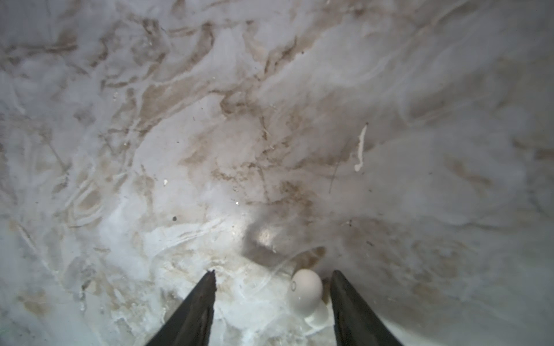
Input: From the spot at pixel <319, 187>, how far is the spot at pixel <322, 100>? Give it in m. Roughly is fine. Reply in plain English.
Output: The spot at pixel <319, 187> and the spot at pixel <322, 100> are 0.04 metres apart.
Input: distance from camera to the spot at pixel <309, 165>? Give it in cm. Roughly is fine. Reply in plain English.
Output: The spot at pixel <309, 165> sits 9 centimetres from the camera.
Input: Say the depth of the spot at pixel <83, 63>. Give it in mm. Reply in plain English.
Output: The spot at pixel <83, 63> appears at a camera distance of 124 millimetres.
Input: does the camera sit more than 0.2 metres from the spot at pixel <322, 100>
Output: No
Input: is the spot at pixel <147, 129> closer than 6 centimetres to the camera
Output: No
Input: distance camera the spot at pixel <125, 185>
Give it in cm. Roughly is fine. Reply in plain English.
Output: Relative to the camera, the spot at pixel <125, 185> sits at a depth of 13 centimetres.
